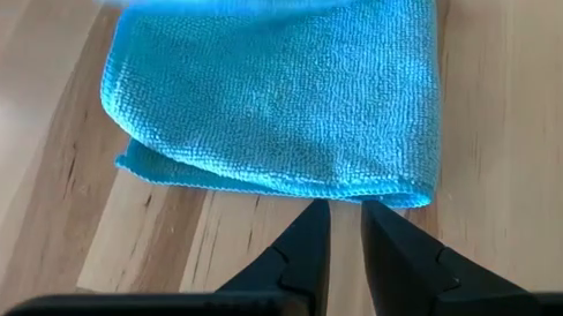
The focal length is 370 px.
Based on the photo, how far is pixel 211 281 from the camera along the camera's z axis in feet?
0.53

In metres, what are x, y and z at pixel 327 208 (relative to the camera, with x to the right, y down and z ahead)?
(0.012, 0.013, 0.099)

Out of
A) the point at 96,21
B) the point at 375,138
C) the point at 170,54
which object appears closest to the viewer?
the point at 375,138

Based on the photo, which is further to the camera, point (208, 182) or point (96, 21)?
point (96, 21)

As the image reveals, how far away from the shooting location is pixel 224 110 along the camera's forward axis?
175 mm

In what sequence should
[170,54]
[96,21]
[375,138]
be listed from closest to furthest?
[375,138], [170,54], [96,21]

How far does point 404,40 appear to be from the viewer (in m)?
0.18

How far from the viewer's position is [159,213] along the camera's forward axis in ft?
0.57

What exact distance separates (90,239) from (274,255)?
5.32 inches

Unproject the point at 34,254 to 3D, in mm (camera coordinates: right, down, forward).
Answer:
(-110, 43, 177)

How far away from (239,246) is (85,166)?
8.5 centimetres

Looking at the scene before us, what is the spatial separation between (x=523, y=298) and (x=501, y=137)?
0.493 feet

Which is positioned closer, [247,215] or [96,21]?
[247,215]

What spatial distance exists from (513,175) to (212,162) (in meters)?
0.13

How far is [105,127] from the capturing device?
192 mm

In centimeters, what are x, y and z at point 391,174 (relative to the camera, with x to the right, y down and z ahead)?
(4.6, 0.7, 15.1)

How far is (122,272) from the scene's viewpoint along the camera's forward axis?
16.9cm

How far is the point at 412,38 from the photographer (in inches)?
6.89

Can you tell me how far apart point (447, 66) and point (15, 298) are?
0.22 metres

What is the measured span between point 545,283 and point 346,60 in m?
0.13

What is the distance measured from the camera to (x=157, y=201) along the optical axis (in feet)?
0.58

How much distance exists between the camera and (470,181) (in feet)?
0.52
